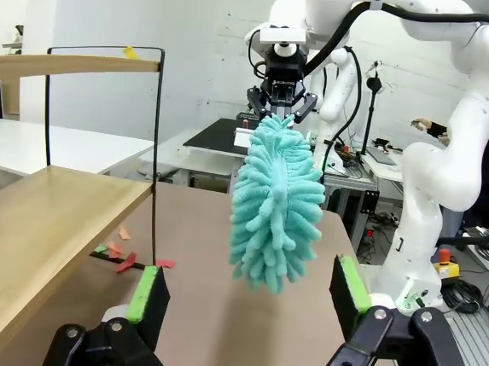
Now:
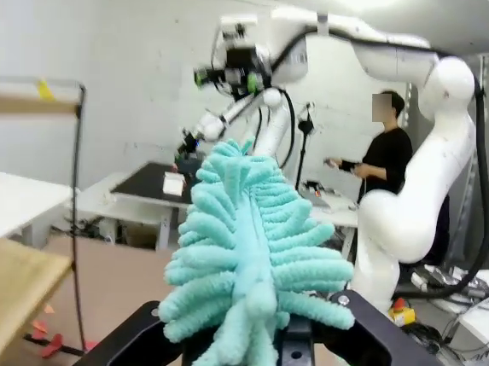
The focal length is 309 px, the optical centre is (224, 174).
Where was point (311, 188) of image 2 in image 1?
[379, 146]
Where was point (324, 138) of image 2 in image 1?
[395, 97]
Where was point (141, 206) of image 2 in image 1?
[213, 159]
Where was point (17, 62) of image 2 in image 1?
[87, 29]
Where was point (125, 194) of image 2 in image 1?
[197, 148]
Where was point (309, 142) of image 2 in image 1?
[377, 99]
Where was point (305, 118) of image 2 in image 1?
[373, 75]
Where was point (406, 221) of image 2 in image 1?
[448, 171]
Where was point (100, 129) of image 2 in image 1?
[172, 88]
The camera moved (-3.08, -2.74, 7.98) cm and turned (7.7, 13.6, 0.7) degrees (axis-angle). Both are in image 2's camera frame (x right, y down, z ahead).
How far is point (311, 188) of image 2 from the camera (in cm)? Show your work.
Match in image 1: (379, 146)
Lens distortion: too large to triangulate
Depth ≈ 246.3 cm
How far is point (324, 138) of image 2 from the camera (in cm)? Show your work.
Match in image 1: (395, 97)
Lens distortion: too large to triangulate
Depth ≈ 346.3 cm
